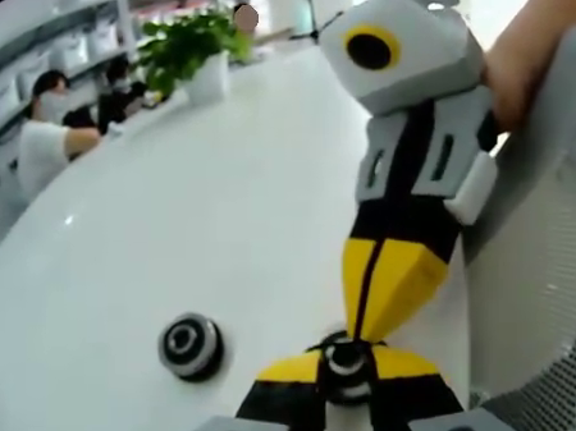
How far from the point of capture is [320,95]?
0.515m

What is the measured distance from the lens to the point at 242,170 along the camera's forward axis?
323 millimetres

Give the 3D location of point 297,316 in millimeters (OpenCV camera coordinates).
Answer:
(4, 62, 161)

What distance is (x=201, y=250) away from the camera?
230mm

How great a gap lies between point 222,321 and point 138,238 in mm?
166

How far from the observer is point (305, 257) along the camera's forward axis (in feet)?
0.644

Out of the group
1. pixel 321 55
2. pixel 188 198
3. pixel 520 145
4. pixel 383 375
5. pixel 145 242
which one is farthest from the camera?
pixel 321 55

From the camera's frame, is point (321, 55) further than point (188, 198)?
Yes

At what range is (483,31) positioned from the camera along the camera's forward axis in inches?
116.38

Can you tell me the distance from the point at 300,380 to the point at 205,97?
79.2cm

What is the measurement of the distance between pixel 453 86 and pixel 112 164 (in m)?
0.669

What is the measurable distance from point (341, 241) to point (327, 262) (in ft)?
0.074

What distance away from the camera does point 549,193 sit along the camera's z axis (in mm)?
122

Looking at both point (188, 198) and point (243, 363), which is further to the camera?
point (188, 198)

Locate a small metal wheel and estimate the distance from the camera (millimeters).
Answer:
[344, 357], 115 millimeters

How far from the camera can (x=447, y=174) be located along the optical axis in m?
0.097

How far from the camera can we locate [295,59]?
1079 millimetres

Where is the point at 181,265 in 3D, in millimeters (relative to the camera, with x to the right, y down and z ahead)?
(-94, 42, 222)
